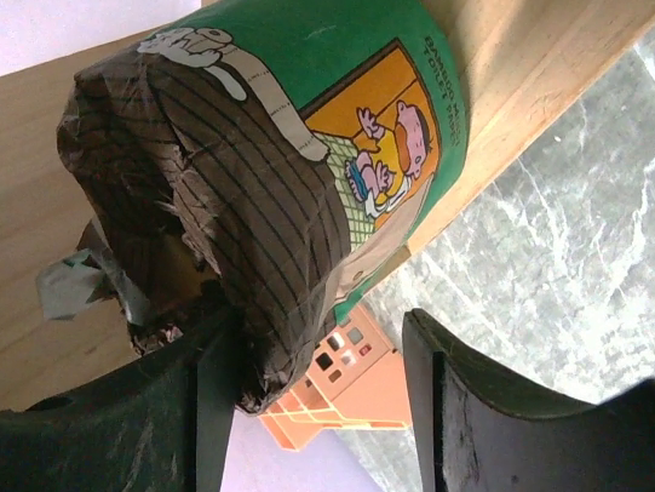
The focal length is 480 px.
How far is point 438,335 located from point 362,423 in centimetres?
41.4

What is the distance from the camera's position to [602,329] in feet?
0.898

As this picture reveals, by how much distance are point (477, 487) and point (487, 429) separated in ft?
0.039

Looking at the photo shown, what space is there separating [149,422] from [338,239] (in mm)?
60

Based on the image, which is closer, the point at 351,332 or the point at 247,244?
the point at 247,244

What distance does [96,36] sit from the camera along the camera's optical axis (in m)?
0.386

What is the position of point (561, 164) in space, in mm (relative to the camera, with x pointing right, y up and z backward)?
(121, 42, -243)

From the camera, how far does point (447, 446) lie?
8.6 cm

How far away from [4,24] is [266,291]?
1.141 ft

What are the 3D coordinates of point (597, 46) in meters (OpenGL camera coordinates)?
(0.083, 0.061, -0.143)

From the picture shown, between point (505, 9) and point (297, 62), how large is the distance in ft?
0.278

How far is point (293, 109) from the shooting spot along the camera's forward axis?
112mm

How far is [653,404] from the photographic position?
0.109 ft

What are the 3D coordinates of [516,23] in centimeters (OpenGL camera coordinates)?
(6.3, 7.4, -15.7)

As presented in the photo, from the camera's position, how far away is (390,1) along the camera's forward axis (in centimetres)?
15.1

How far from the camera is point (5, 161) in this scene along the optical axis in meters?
0.228

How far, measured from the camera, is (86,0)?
35.9 cm

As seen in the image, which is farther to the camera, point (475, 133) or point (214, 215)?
point (475, 133)

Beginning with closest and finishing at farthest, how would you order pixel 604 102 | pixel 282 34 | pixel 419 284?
1. pixel 282 34
2. pixel 604 102
3. pixel 419 284

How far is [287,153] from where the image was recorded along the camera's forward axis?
108 millimetres

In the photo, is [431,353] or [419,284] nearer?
[431,353]

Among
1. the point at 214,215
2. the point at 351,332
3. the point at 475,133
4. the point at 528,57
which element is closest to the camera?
the point at 214,215
